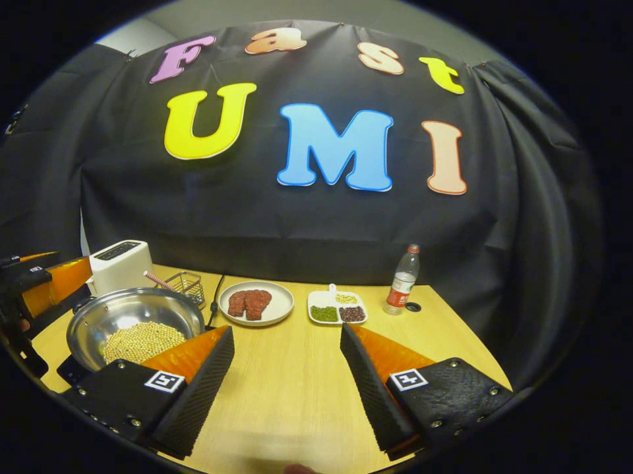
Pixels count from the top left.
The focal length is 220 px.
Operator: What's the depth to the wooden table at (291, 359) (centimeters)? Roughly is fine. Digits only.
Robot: 37
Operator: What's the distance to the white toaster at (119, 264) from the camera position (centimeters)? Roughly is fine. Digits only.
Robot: 35
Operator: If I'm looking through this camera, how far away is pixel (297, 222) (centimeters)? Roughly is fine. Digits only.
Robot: 64
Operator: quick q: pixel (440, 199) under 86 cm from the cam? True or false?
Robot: true
